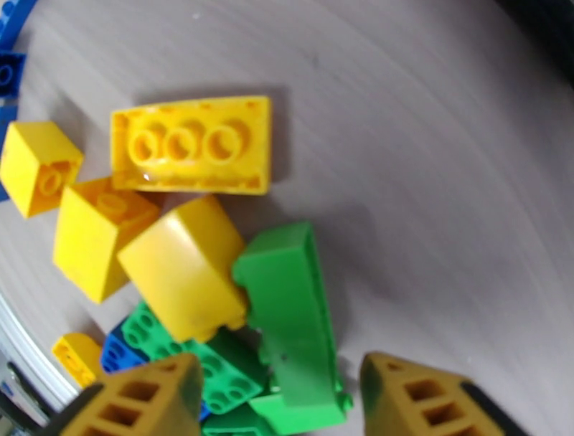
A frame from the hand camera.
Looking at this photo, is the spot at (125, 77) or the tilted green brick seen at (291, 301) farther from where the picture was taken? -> the spot at (125, 77)
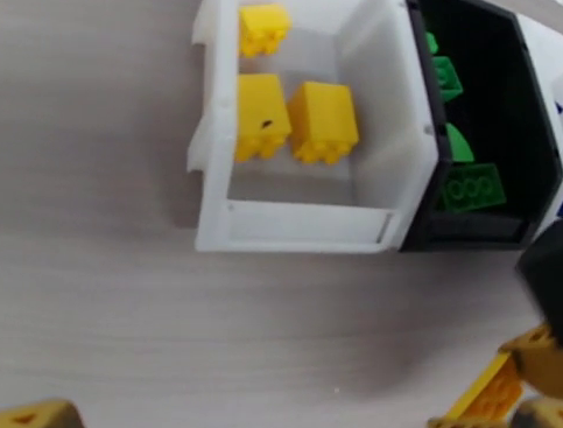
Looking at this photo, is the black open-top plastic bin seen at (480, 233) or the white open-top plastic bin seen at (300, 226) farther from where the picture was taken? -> the black open-top plastic bin
